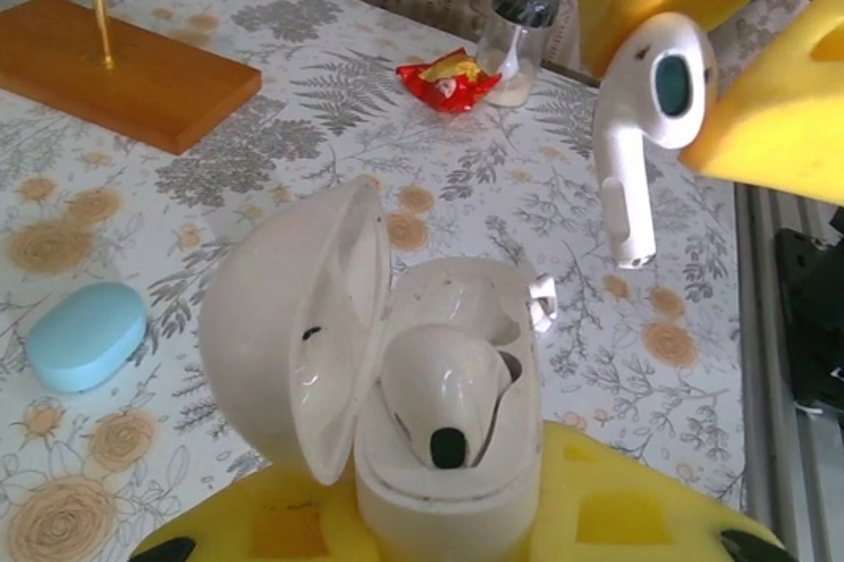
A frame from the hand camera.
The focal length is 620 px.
With the gripper opened to 4 in, will the white charging case at column 456, row 491 fit between the fingers?

yes

How far does the camera sit from the light-blue pebble case at column 87, row 333? Use inches.

around 11.9 in

Distance of the white charging case at column 456, row 491 from the lens? Use inches.

around 2.3 in

